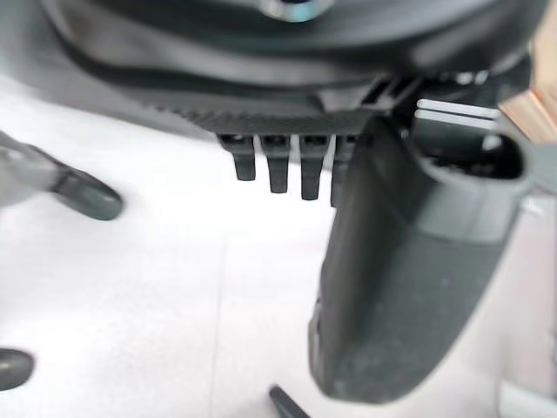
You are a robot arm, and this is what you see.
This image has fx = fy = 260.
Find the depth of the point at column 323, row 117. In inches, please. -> 3.2 inches
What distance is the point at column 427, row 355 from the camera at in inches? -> 2.8 inches
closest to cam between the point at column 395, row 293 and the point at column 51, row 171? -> the point at column 395, row 293
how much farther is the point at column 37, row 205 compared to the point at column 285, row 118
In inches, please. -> 14.6 inches
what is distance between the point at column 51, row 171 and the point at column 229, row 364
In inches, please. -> 21.0 inches
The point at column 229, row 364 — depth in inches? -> 25.0 inches
